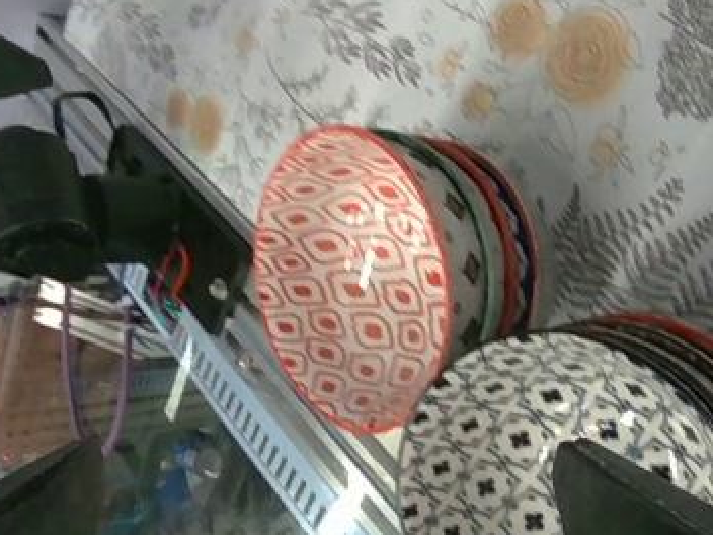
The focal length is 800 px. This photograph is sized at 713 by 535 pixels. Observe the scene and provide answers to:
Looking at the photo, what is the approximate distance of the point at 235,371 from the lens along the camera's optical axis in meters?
0.535

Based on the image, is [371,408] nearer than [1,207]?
Yes

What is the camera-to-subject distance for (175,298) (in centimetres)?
57.8

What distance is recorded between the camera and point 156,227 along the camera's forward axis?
1.804 ft

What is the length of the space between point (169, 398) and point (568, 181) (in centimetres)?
36.7

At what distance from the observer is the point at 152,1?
613 millimetres

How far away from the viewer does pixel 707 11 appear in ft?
1.029

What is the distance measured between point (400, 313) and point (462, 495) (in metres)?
0.094

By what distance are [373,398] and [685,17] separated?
194mm

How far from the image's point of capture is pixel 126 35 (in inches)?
25.30

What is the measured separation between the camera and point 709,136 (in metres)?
0.312

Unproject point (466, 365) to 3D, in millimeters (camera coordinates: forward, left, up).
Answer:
(255, -35, -32)

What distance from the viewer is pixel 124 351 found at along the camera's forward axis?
0.648 meters

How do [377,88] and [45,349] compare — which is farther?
[45,349]

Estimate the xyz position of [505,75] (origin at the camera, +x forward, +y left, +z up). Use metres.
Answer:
(0.381, -0.070, 0.089)

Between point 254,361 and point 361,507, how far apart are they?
4.98 inches

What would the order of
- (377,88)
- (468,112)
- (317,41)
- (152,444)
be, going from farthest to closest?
(152,444) > (317,41) > (377,88) > (468,112)

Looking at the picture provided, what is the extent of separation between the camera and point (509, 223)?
29.7 centimetres

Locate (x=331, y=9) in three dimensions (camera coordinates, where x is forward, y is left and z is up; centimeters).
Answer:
(46.7, 1.5, 14.8)

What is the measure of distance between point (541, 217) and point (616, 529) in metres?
0.276

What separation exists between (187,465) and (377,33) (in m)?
0.337

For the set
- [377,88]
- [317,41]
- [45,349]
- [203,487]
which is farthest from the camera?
[45,349]

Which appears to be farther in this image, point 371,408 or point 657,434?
point 371,408
